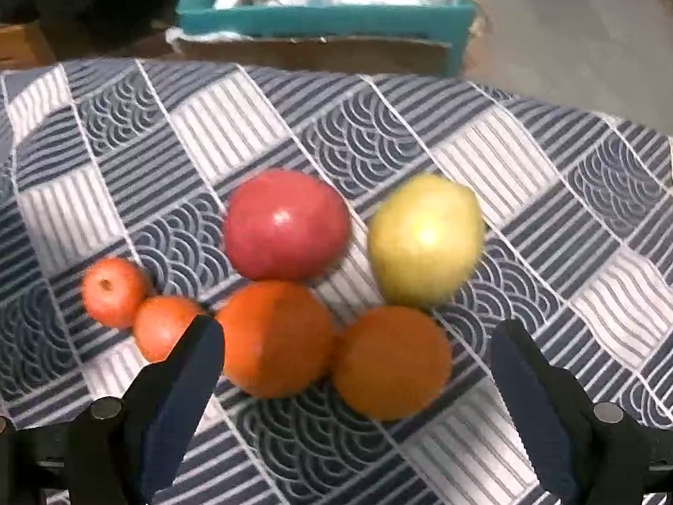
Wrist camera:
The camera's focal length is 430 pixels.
From the camera's view, which side of the yellow fruit near column 428, row 227 should you push, left or right, to slide it toward the red apple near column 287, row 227?

Right.

Reading across the image the way English is read, which one comes earlier, the yellow fruit near column 428, row 227 or the red apple?

The red apple.

